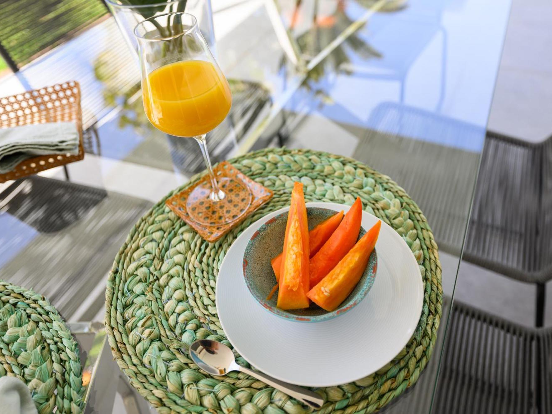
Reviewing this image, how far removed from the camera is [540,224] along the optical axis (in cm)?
93

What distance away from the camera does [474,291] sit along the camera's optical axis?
4.02 ft

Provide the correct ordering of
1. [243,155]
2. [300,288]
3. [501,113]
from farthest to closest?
[501,113]
[243,155]
[300,288]

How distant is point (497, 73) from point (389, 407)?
30.8 inches

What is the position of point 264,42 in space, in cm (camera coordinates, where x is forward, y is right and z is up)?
(110, -3, 41)

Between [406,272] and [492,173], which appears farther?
[492,173]

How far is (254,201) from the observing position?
64cm

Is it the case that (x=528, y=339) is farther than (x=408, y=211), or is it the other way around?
(x=528, y=339)

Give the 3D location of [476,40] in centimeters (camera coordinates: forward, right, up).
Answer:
(104, 49, 40)

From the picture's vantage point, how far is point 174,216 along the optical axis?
646 millimetres

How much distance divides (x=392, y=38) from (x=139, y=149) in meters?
0.67

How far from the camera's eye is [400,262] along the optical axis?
0.53m

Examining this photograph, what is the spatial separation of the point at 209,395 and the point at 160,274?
0.59ft

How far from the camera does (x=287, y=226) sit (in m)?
0.51

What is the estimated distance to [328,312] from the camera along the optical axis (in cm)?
46

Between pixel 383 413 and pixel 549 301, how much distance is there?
97 centimetres

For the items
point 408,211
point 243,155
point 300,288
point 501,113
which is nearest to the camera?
point 300,288

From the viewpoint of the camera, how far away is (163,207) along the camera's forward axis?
2.18ft

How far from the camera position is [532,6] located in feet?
7.77

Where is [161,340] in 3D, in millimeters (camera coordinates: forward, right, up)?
(511, -132, -156)

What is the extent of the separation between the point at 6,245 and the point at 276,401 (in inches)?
19.5

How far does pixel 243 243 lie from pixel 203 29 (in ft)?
1.34

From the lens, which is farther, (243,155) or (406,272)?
(243,155)
